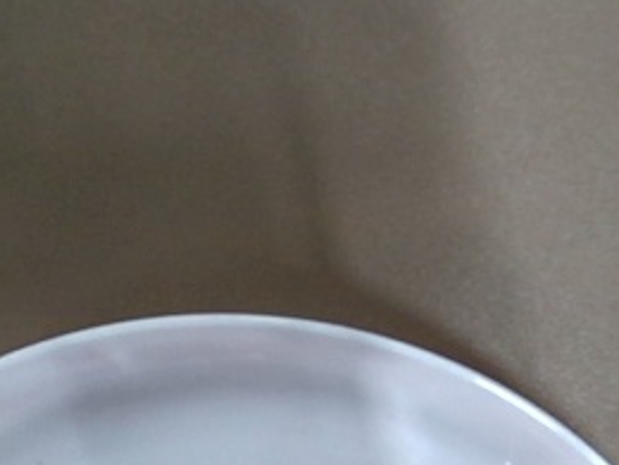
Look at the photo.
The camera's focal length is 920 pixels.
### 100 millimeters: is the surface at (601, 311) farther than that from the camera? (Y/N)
Y

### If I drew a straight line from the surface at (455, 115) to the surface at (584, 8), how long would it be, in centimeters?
2.9 centimeters

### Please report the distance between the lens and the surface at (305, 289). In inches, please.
6.5 inches

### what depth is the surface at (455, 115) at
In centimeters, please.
16.5 centimeters

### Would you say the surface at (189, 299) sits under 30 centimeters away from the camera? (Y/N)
Y

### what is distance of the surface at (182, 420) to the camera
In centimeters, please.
15.7 centimeters

